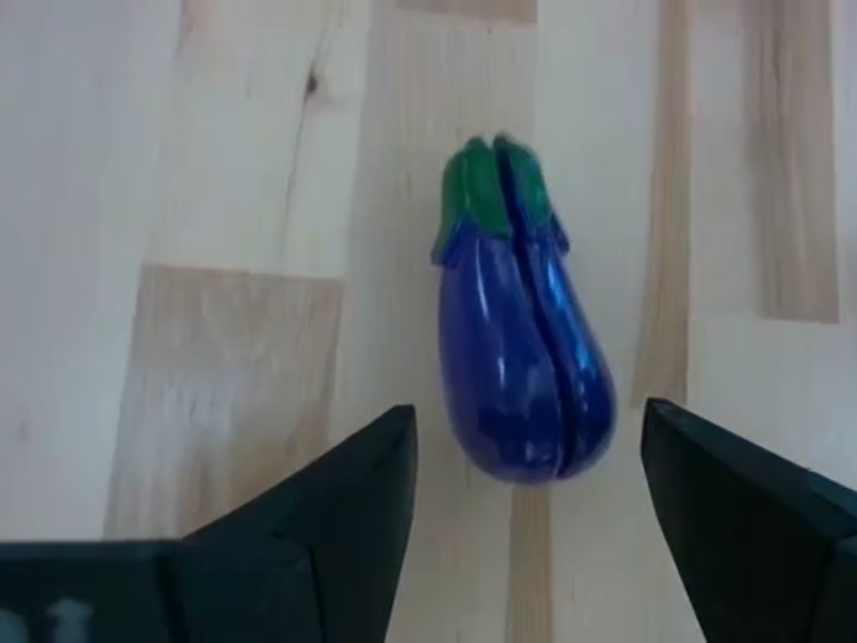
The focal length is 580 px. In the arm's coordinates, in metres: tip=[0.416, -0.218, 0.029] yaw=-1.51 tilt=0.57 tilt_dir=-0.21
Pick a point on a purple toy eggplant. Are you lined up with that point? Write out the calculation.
Purple toy eggplant: pixel (529, 386)
Spot straight below the gripper: (527, 427)
Gap right in the picture ≈ -0.001 m
Gap up in the picture ≈ 0.007 m
Picture right, in the arm's axes = (cos(yaw), sin(yaw)) = (cos(-1.51), sin(-1.51)) = (0.061, -0.998)
Picture up, in the arm's axes = (-sin(yaw), cos(yaw)) = (0.998, 0.061)
Move = gap right × picture right + gap up × picture up = -0.001 × (0.061, -0.998) + 0.007 × (0.998, 0.061) = (0.007, 0.001) m
Target = tip + move = (0.416, -0.218) + (0.007, 0.001) = (0.423, -0.217) m
Distance to move = √(0.007² + 0.001²) = 0.007 m
Lined up (within 0.02 m)? 0.007 < 0.02, so yes
